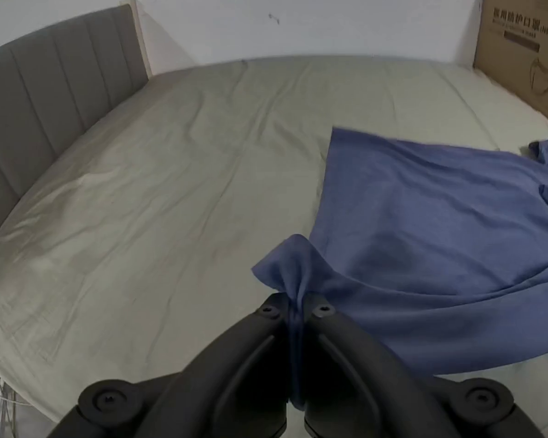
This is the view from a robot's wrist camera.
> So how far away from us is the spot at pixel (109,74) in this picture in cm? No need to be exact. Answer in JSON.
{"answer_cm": 71}
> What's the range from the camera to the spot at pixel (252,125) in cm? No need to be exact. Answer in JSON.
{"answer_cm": 50}
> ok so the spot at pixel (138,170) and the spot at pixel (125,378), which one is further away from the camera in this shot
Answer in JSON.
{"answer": "spot at pixel (138,170)"}
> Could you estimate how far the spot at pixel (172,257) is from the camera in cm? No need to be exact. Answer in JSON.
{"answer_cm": 30}
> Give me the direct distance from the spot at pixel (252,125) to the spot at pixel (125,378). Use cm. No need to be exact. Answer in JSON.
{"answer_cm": 47}
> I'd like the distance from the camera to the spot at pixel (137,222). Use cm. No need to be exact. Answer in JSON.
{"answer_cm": 35}
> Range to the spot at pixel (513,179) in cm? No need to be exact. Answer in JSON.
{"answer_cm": 30}
